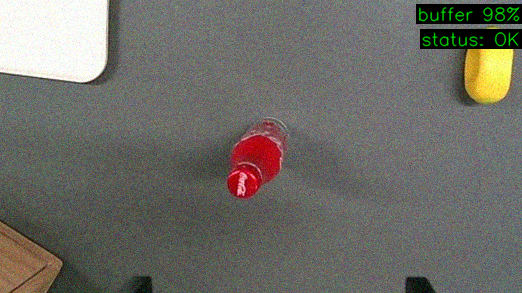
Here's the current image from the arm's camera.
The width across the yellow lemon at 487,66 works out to 2in.
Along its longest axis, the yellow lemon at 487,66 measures 3in.
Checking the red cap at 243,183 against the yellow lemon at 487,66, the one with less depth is the red cap.
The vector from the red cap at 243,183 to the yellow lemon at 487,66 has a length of 12in.
